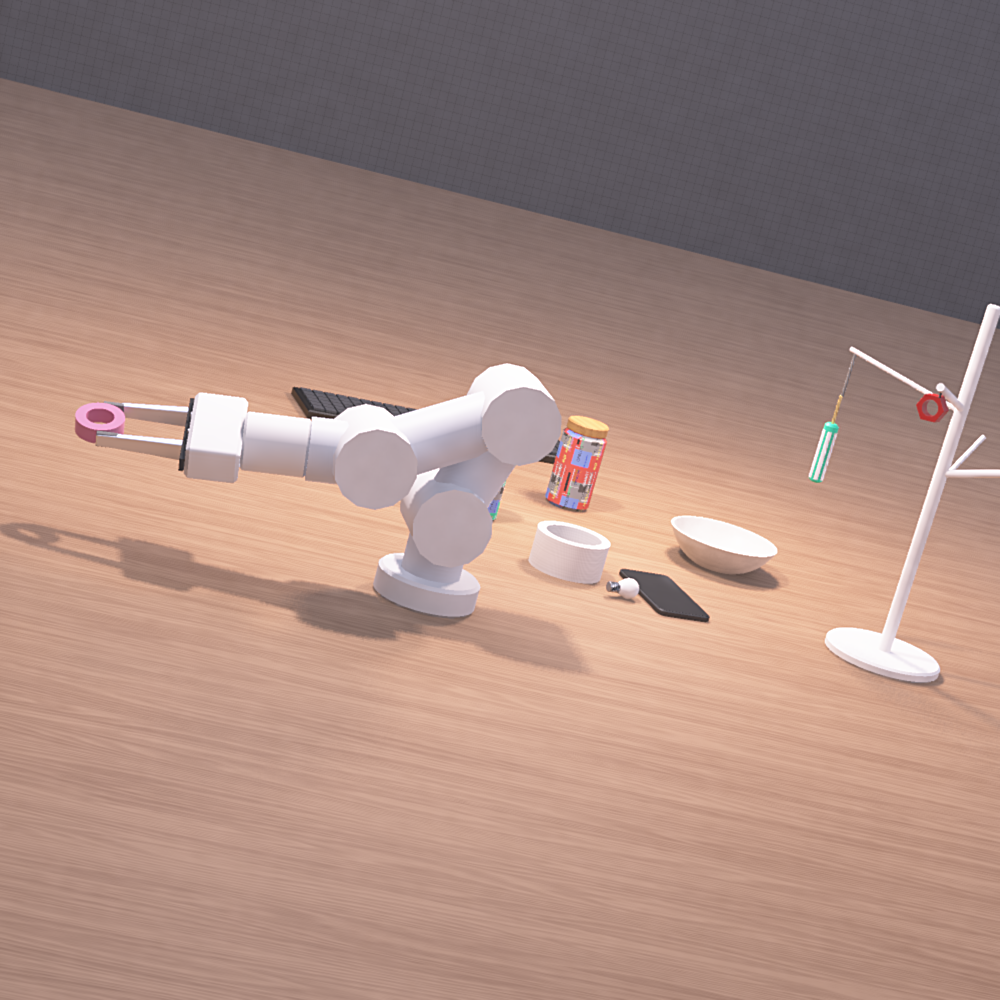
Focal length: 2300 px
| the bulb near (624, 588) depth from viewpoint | 2.9 m |
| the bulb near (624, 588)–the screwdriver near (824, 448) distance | 0.3 m |
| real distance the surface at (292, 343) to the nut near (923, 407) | 1.4 m |
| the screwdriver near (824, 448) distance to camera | 3.0 m |
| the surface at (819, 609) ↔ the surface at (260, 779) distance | 1.2 m |
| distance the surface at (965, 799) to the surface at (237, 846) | 0.9 m |
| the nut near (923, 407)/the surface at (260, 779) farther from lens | the nut near (923, 407) |
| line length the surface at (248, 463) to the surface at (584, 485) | 0.8 m |
